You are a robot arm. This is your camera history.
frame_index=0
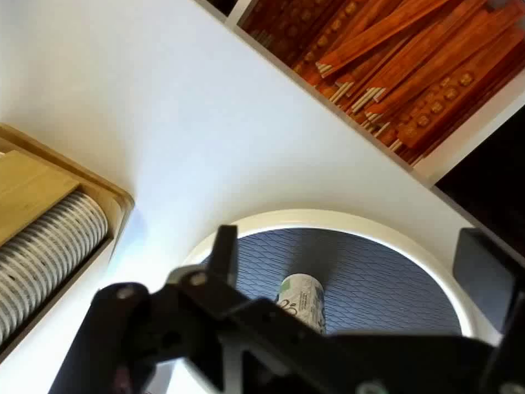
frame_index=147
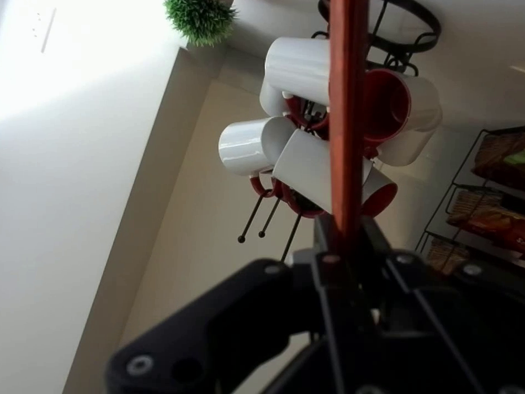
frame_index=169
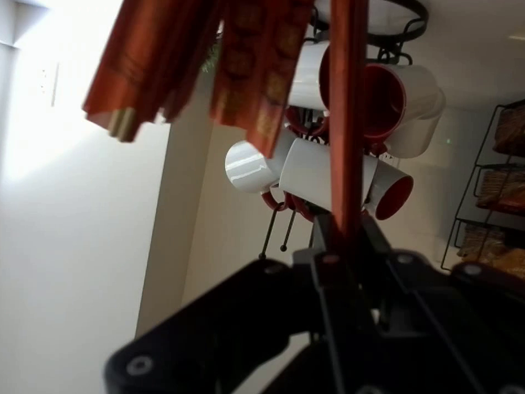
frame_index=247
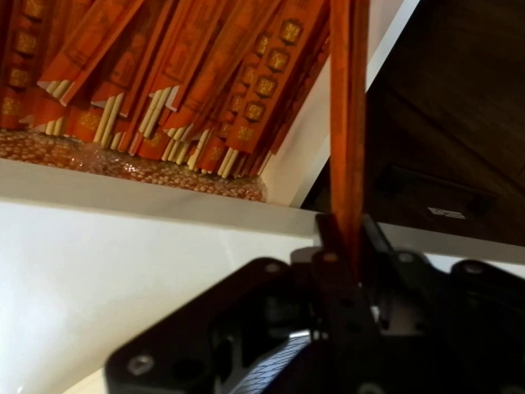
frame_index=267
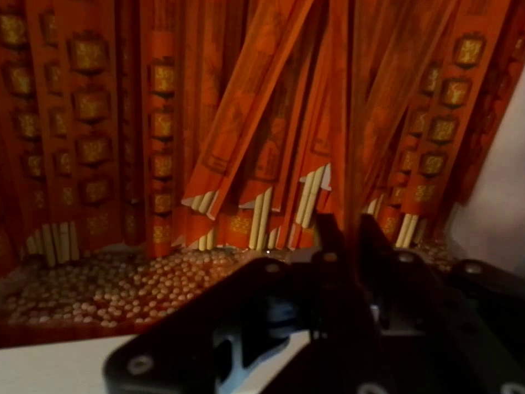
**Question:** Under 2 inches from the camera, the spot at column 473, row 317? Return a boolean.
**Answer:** false

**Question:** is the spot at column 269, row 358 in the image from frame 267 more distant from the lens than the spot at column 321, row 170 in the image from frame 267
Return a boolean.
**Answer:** false

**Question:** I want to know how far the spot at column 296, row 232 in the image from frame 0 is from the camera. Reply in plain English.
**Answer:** The camera is separated from the spot at column 296, row 232 in the image from frame 0 by 20.5 inches.

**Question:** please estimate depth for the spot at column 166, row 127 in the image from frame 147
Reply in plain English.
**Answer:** The z-distance from the camera to the spot at column 166, row 127 in the image from frame 147 is 42.2 inches.

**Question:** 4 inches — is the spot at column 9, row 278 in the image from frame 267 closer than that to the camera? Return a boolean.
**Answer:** false

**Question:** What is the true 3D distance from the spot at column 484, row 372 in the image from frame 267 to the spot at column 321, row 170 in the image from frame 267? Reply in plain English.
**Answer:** Going straight from the spot at column 484, row 372 in the image from frame 267 to the spot at column 321, row 170 in the image from frame 267 covers 7.6 inches.

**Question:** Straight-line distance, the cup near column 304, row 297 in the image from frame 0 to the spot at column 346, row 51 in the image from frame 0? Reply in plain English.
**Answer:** Between the cup near column 304, row 297 in the image from frame 0 and the spot at column 346, row 51 in the image from frame 0, the distance is 13.1 inches.

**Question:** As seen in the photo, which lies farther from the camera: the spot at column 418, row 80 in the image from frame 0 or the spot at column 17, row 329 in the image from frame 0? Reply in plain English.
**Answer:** Between the spot at column 418, row 80 in the image from frame 0 and the spot at column 17, row 329 in the image from frame 0, the object deeper in the scene is the spot at column 418, row 80 in the image from frame 0.

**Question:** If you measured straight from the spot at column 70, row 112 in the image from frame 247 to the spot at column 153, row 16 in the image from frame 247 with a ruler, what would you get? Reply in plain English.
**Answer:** Taking depth into account, the spot at column 70, row 112 in the image from frame 247 and the spot at column 153, row 16 in the image from frame 247 are 4.0 inches apart.

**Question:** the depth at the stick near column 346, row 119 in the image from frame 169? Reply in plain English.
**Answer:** The camera is separated from the stick near column 346, row 119 in the image from frame 169 by 5.4 inches.

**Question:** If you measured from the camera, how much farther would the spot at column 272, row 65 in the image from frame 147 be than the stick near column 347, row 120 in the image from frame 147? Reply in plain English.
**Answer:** Along the depth axis, the spot at column 272, row 65 in the image from frame 147 lies beyond the stick near column 347, row 120 in the image from frame 147 by 16.9 inches.

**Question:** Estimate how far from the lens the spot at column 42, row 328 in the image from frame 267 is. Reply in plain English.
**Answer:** The z-distance from the camera to the spot at column 42, row 328 in the image from frame 267 is 8.9 inches.

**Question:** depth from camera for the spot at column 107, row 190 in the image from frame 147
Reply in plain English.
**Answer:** The range from the camera to the spot at column 107, row 190 in the image from frame 147 is 39.9 inches.

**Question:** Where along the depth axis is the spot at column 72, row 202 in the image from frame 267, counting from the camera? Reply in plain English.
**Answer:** From where the picture was taken, the spot at column 72, row 202 in the image from frame 267 is about 9.7 inches away.

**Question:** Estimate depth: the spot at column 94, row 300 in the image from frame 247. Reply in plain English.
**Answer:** The z-distance from the camera to the spot at column 94, row 300 in the image from frame 247 is 11.0 inches.

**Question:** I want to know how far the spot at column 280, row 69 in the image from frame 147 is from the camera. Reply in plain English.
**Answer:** The distance from the camera to the spot at column 280, row 69 in the image from frame 147 is 22.0 inches.

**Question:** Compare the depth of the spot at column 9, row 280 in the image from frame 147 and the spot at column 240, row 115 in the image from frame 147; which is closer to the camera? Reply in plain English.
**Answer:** Between the spot at column 9, row 280 in the image from frame 147 and the spot at column 240, row 115 in the image from frame 147, the lens is nearest to the spot at column 9, row 280 in the image from frame 147.

